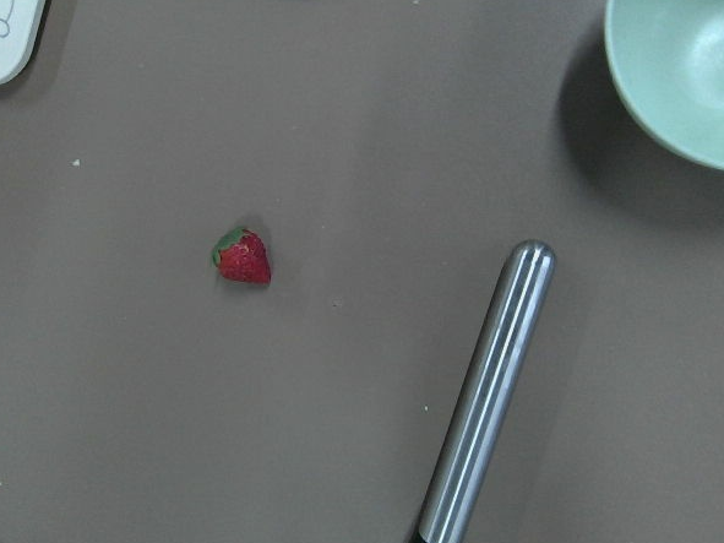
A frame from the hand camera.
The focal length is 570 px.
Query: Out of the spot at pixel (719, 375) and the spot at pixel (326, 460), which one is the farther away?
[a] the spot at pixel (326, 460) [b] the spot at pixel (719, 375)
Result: [a]
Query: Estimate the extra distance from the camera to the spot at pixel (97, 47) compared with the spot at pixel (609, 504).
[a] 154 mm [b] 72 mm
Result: [b]
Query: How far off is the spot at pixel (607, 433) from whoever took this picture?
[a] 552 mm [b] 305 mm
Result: [b]
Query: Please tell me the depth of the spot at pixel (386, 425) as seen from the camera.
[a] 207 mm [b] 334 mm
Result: [b]
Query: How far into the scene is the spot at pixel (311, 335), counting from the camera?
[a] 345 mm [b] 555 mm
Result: [a]
